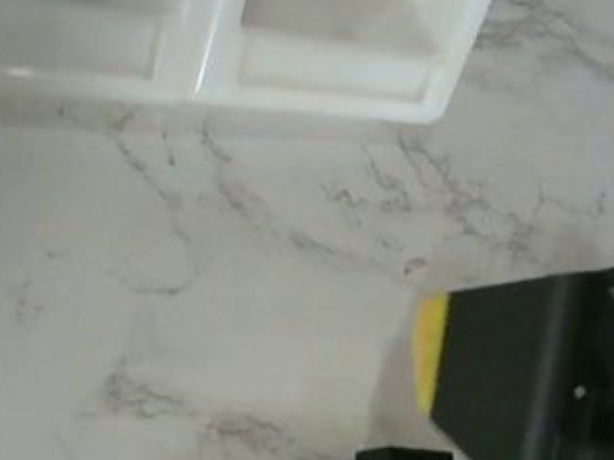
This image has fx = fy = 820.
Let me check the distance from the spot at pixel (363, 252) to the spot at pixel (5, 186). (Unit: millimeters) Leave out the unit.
145
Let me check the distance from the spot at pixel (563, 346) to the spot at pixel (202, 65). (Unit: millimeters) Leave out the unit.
148
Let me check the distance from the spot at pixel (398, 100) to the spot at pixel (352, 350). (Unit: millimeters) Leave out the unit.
101
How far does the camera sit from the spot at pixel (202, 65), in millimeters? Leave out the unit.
271
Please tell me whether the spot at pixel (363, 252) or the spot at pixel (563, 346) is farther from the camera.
spot at pixel (363, 252)
